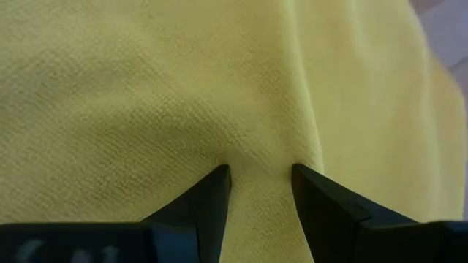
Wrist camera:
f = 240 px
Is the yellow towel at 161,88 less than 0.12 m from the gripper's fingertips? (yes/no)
yes
